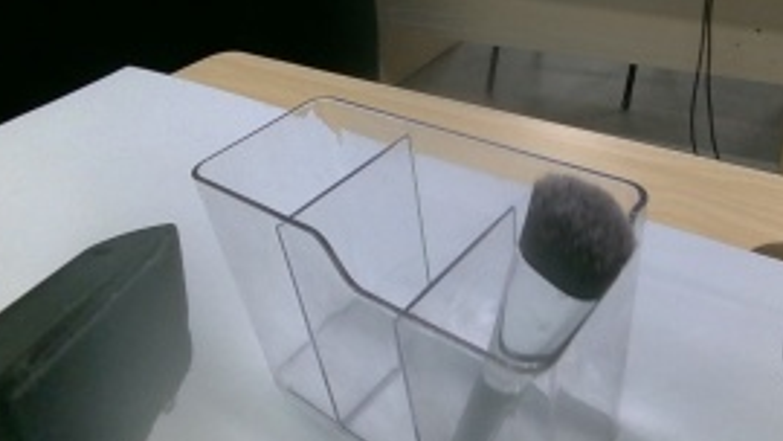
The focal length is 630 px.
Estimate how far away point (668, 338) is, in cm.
25.0
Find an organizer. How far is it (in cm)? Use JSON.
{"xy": [366, 204], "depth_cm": 20.7}
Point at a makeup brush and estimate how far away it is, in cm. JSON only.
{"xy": [575, 242], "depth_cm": 10.9}
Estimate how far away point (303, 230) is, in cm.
16.9
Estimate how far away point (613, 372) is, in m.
0.188
